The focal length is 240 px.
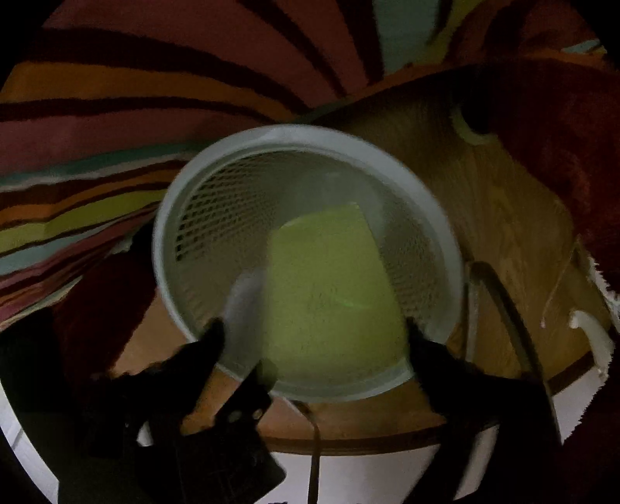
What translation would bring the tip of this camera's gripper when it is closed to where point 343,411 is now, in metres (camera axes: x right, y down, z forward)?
(0.086, 0.424, 0.460)

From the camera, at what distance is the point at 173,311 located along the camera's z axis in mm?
196

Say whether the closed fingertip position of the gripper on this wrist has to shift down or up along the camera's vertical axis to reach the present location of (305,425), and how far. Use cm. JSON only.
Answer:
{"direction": "down", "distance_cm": 55.2}

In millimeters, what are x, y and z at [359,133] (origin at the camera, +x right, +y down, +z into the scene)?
(62, -165, 288)

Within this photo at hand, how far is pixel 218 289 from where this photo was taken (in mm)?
254

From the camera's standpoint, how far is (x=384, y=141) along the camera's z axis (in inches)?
11.29

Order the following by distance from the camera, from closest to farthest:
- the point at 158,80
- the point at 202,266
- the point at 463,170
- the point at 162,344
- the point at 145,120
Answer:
1. the point at 158,80
2. the point at 145,120
3. the point at 202,266
4. the point at 463,170
5. the point at 162,344

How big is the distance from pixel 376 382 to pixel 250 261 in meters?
0.198

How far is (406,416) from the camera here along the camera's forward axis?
56.1 cm

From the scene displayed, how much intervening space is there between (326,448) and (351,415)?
0.239m

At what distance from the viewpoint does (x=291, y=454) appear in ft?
2.209

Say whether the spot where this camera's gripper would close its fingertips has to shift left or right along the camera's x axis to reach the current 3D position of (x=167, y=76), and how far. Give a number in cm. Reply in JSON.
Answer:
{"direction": "left", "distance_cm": 6.9}

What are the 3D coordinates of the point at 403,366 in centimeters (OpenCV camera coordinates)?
(7.0, 8.7, 16.1)

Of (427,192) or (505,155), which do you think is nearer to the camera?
(427,192)

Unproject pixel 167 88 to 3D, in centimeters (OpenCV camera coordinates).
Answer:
(-7.2, -8.2, 7.9)

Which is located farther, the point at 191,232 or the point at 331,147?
the point at 191,232

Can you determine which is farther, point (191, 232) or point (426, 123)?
point (426, 123)

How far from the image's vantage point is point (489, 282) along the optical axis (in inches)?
9.44

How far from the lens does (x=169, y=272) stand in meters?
0.192

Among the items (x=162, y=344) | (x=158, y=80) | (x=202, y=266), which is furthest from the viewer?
(x=162, y=344)

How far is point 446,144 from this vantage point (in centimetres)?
26.9

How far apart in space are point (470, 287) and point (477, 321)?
10.5cm

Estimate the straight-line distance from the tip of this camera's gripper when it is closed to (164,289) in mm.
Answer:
153

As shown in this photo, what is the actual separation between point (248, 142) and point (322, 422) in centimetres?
80.8

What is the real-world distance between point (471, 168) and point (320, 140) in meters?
0.292

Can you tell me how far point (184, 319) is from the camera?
0.203 metres

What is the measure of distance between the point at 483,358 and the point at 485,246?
29.5cm
